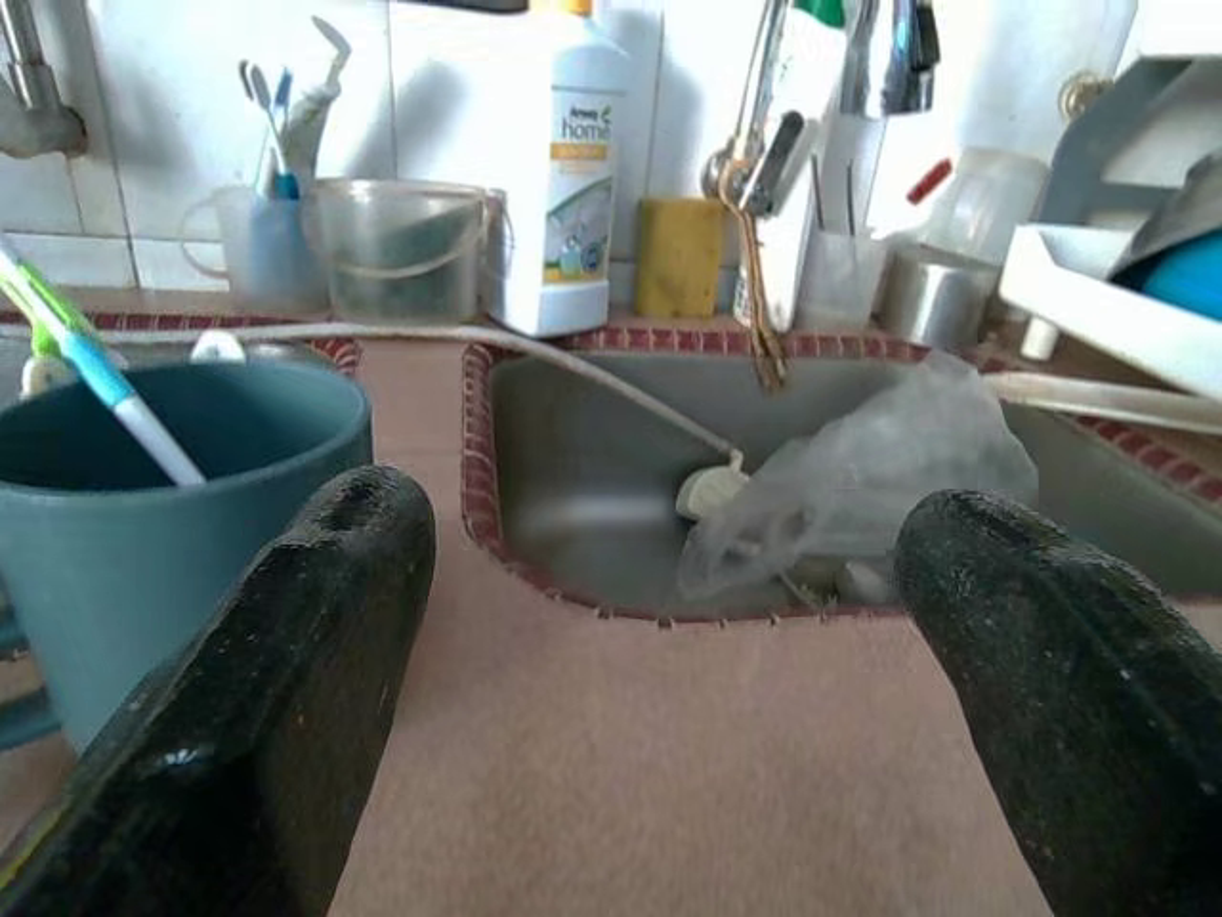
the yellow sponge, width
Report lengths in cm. about 7 cm
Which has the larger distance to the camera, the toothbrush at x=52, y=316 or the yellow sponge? the yellow sponge
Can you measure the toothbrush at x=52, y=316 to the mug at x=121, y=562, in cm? about 7 cm
